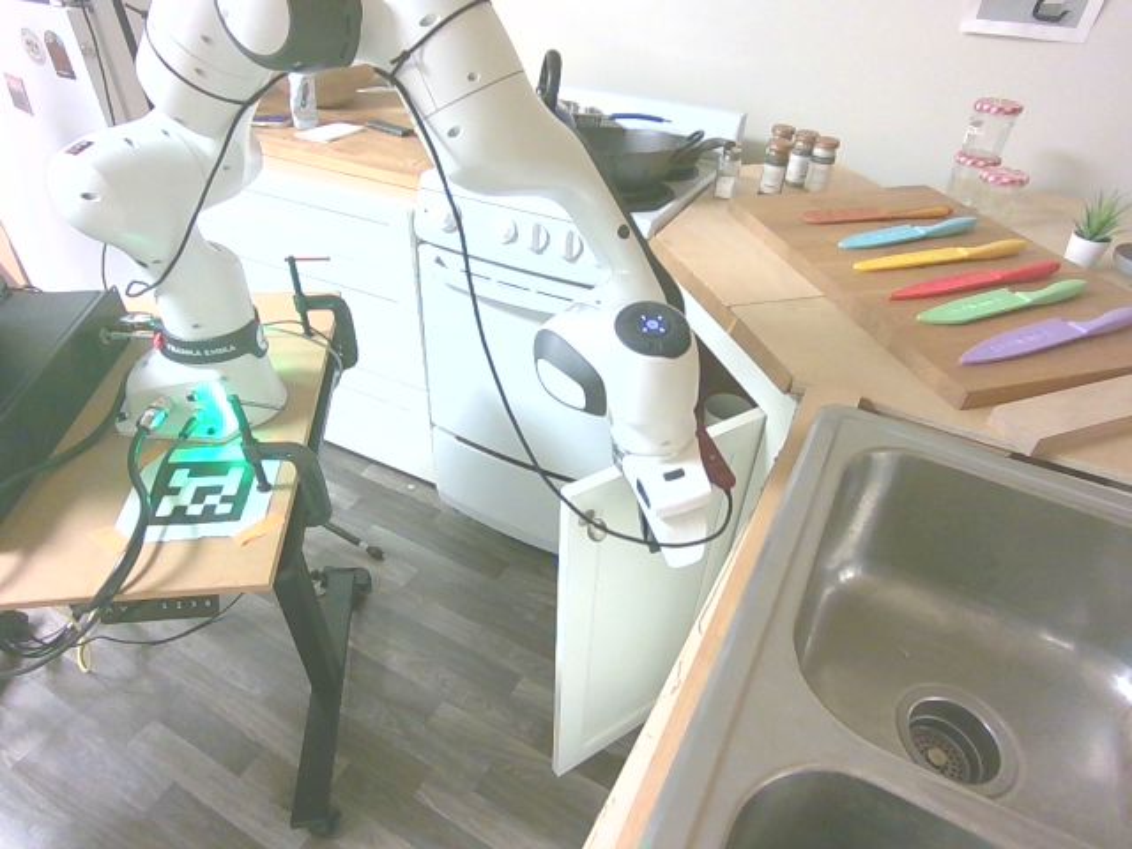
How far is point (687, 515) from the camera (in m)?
0.689
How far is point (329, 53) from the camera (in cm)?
56.9
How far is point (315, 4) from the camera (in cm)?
53.7
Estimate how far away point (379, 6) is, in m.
0.565
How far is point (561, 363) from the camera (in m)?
0.667
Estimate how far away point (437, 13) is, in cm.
55.6
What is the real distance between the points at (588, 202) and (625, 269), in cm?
8.0
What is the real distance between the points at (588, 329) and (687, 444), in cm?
15.1
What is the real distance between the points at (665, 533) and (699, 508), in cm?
4.2
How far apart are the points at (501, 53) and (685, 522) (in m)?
0.453
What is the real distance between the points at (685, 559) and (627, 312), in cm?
26.3
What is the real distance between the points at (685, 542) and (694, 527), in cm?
1.8
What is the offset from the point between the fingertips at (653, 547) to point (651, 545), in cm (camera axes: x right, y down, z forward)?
-0.5, -0.6, -2.3
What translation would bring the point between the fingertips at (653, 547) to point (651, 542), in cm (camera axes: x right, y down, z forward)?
-0.6, -1.2, -3.2
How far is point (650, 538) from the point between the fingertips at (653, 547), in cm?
4.6
